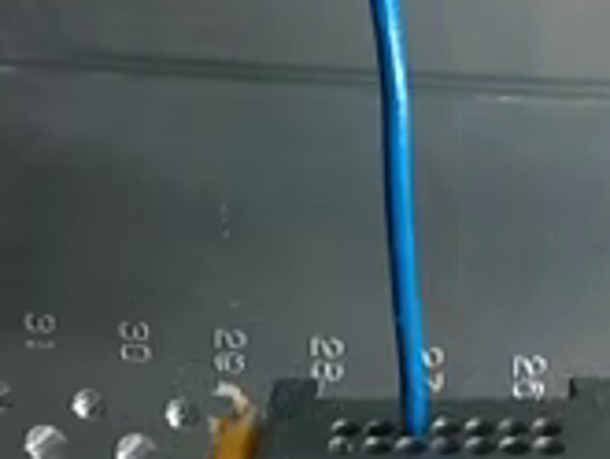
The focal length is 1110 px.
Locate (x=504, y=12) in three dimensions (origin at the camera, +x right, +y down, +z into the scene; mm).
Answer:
(35, -38, 194)

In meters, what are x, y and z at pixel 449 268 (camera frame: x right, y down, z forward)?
(0.027, 0.007, 0.208)

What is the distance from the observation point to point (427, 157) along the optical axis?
204mm

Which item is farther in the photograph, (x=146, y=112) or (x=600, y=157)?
(x=146, y=112)

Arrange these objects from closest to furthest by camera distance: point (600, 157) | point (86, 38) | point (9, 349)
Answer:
point (600, 157) < point (86, 38) < point (9, 349)

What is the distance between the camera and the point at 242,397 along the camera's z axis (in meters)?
0.223

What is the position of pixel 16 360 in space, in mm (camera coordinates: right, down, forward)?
(-59, 27, 237)

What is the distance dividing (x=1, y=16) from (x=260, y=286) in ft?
0.227

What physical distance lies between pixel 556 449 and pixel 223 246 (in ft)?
0.377

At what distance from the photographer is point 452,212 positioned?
8.08 inches

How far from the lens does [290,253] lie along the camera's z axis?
215mm

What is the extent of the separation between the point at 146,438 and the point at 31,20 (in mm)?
85

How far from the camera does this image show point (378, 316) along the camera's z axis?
21.4 cm

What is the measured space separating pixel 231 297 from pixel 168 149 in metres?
0.031

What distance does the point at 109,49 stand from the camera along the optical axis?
0.215 meters

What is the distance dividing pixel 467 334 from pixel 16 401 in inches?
3.81

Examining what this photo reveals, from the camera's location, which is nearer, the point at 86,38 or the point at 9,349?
the point at 86,38

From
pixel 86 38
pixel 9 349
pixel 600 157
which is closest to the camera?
pixel 600 157

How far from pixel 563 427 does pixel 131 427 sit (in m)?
0.134

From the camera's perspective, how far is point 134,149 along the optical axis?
21.9 cm

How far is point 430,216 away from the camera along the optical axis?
20.6 centimetres

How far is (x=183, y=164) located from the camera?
0.217 metres

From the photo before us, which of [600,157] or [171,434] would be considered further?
[171,434]
